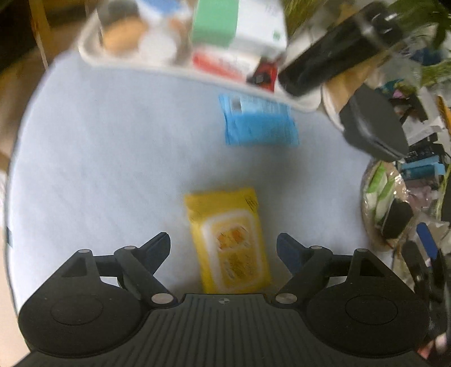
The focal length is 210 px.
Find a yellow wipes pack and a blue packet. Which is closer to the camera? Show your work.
Yellow wipes pack: at (226, 231), depth ≈ 22.7 cm
Blue packet: at (254, 120), depth ≈ 29.0 cm
Depths: 22.7 < 29.0
Answer: yellow wipes pack
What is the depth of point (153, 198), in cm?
24.3
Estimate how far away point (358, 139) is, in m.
0.331
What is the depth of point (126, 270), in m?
0.076
